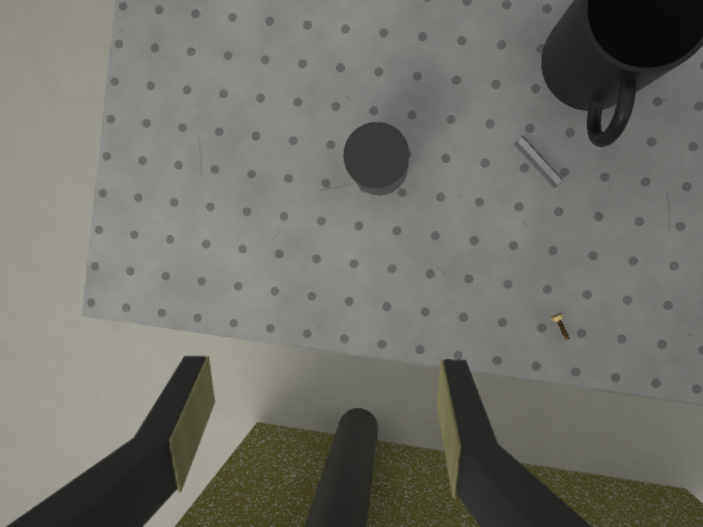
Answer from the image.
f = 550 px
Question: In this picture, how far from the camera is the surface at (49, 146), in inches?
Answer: 50.6 in, roughly.

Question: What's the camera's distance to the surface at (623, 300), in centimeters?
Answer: Around 43.0 cm.

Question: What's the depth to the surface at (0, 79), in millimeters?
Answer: 1289 mm, roughly.

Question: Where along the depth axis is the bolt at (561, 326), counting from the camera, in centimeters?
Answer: Looks like 42.9 cm.

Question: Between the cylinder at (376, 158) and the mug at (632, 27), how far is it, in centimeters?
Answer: roughly 22.7 cm

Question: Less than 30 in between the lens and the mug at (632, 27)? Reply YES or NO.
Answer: YES

